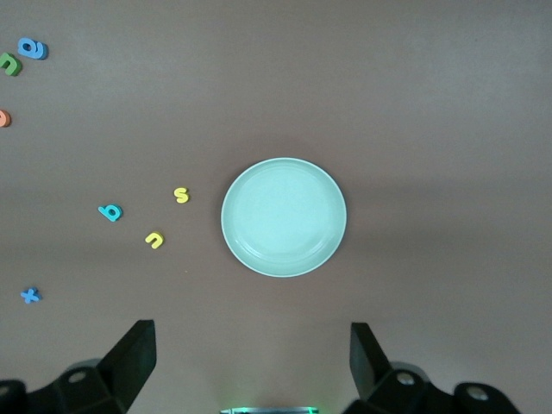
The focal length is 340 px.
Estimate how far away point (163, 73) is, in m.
0.49
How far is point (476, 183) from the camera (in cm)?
54.7
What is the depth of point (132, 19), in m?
0.47
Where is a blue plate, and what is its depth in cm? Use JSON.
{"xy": [285, 210], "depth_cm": 54.8}
